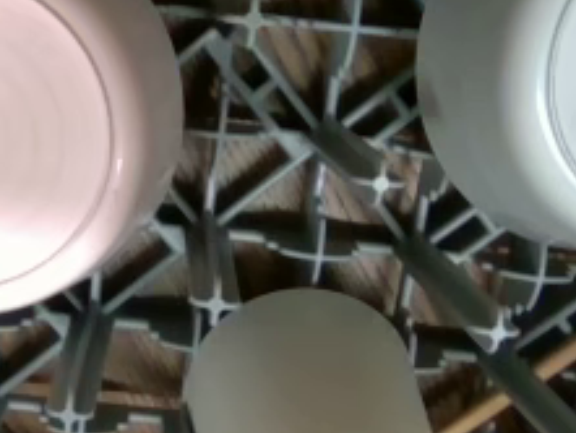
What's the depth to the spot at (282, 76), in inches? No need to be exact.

The camera is 11 inches from the spot at (282, 76).

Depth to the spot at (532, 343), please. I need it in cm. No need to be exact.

Estimated at 32 centimeters.

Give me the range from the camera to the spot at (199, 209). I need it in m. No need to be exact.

I'd say 0.30 meters.

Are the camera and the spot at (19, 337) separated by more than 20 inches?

No.

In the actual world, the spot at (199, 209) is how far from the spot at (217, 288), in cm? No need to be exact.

4 centimeters

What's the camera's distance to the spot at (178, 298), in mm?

Close to 308 millimeters.

